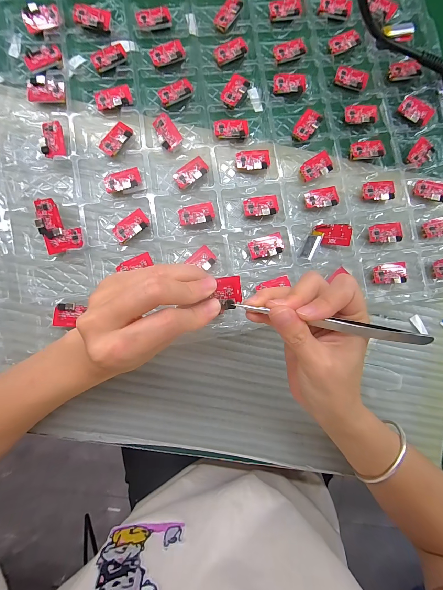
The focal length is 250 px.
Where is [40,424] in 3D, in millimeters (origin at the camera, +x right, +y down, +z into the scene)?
(-170, 122, 248)

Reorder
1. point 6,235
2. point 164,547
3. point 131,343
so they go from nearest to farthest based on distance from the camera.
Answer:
point 131,343 → point 164,547 → point 6,235

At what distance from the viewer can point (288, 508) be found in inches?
9.71

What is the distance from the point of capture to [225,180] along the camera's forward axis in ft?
0.874

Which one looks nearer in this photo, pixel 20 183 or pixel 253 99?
pixel 20 183

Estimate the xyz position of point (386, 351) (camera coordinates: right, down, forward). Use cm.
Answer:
(17.9, 6.1, 27.1)

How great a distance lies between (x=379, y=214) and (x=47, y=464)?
50.91 inches

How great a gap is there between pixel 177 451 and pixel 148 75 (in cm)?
40.3

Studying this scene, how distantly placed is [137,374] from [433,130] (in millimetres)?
425

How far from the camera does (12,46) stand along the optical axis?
0.262m

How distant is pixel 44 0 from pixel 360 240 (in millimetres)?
413

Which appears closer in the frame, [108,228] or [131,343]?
[131,343]

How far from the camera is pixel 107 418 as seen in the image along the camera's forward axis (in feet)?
0.850

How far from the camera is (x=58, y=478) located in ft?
3.200

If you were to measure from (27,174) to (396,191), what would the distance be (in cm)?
38.0

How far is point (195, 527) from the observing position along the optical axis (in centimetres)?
20.5

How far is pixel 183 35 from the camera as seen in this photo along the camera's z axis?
0.915 ft

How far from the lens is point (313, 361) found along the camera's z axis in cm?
16.2

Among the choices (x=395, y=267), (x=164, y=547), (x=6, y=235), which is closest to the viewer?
(x=164, y=547)

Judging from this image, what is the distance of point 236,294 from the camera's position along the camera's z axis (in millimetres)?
172

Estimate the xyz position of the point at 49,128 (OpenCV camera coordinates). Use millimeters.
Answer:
(-167, -162, 246)

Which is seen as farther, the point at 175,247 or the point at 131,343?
the point at 175,247

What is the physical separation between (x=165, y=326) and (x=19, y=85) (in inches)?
12.50
